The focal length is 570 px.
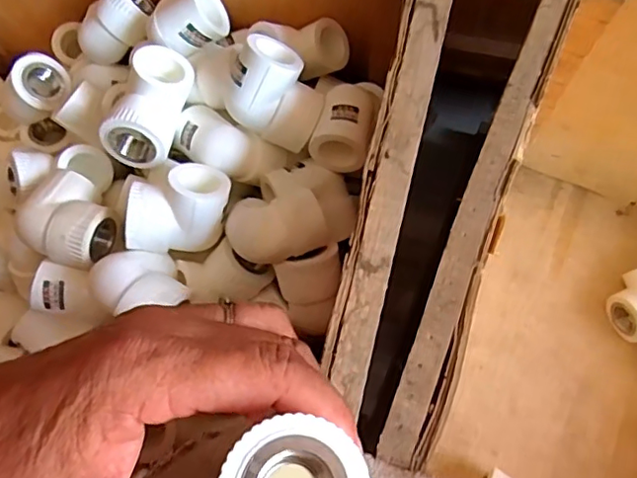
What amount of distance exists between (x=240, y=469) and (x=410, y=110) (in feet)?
0.624

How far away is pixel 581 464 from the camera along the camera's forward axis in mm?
447

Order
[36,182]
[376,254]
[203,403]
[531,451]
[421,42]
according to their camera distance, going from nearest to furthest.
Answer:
[203,403]
[376,254]
[421,42]
[36,182]
[531,451]

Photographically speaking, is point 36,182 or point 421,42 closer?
point 421,42

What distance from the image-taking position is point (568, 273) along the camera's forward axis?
1.629ft

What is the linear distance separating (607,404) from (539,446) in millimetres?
68

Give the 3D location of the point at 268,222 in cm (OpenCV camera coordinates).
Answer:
(-2.8, -0.9, 32.5)

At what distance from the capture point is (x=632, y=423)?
17.86 inches

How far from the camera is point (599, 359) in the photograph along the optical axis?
1.549 ft

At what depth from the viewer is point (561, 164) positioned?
50.8 cm

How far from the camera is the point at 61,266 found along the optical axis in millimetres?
349

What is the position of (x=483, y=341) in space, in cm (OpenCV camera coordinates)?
(14.2, 8.8, 48.7)

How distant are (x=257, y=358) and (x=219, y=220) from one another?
0.624ft

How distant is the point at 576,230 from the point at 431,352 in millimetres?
329

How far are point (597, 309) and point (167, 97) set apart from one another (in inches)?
15.23

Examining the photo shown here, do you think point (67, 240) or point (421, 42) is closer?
point (421, 42)

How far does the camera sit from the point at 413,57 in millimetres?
290

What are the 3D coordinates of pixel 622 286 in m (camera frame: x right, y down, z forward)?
(0.263, 0.041, 0.485)

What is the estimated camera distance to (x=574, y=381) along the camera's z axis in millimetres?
465

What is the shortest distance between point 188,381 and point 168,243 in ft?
0.670

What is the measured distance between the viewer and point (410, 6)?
0.301 meters

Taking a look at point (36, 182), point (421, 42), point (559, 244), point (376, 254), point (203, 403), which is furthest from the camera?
point (559, 244)
